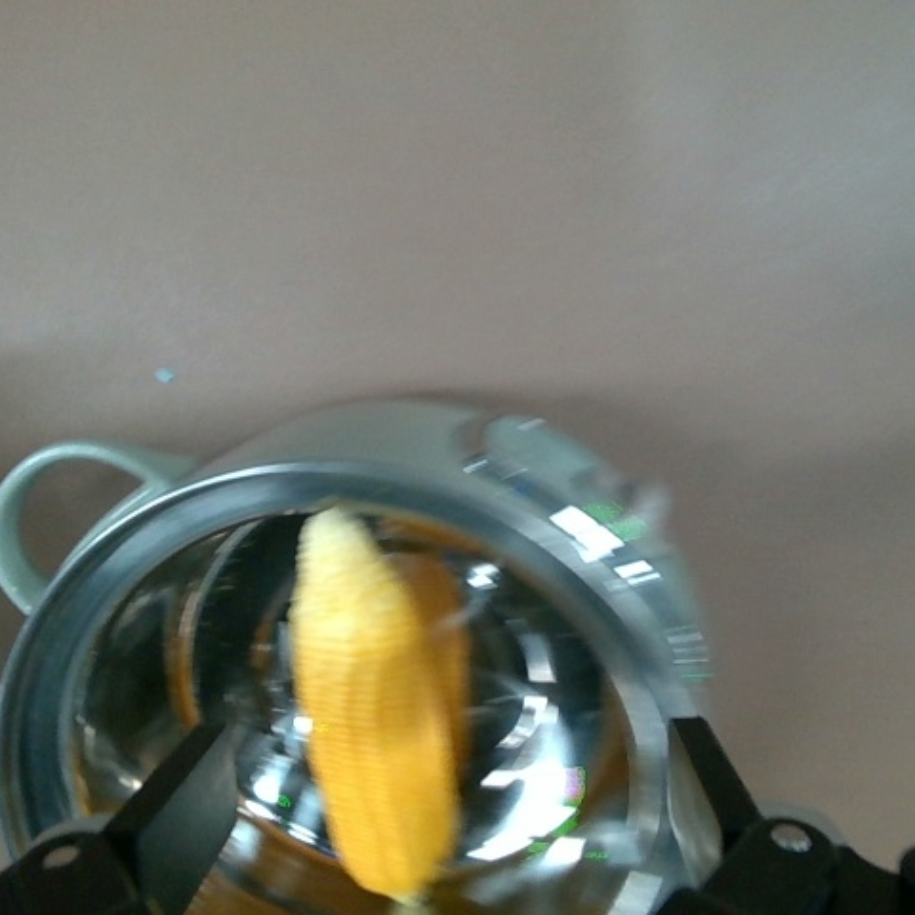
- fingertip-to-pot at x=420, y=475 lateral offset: 13 millimetres left
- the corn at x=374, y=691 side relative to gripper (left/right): Left
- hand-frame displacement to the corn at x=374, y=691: 31 millimetres left, then 25 millimetres down, then 76 millimetres forward
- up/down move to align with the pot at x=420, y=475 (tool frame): 49 millimetres up
